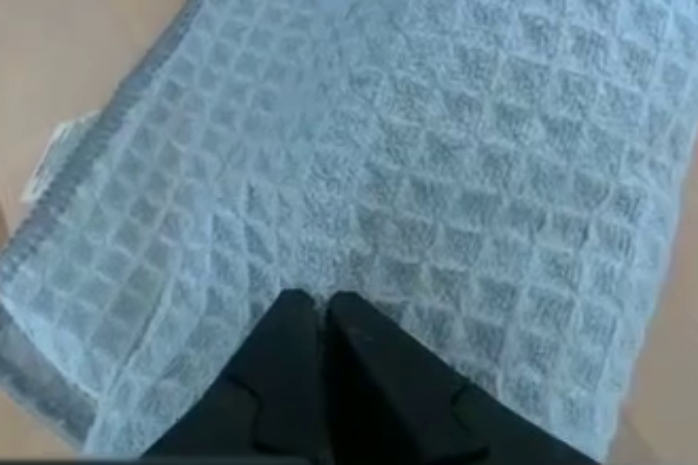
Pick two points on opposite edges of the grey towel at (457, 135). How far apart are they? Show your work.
Physical span: about 11.4 cm
Opposite edges: (151, 51), (678, 197)
Span in the image = sqrt((678 - 151)^2 + (197 - 51)^2) = 547 px
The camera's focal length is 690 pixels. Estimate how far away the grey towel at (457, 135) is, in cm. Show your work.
Depth = focal length * physical span / span in the image = 690 * 11.4 / 547 = 14.4 cm
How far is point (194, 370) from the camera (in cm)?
12.9
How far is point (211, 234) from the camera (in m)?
0.14
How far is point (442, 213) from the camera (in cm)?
12.7
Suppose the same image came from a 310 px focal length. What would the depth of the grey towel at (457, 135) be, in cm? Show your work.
Depth = focal length * physical span / span in the image = 310 * 11.4 / 547 = 6.5 cm
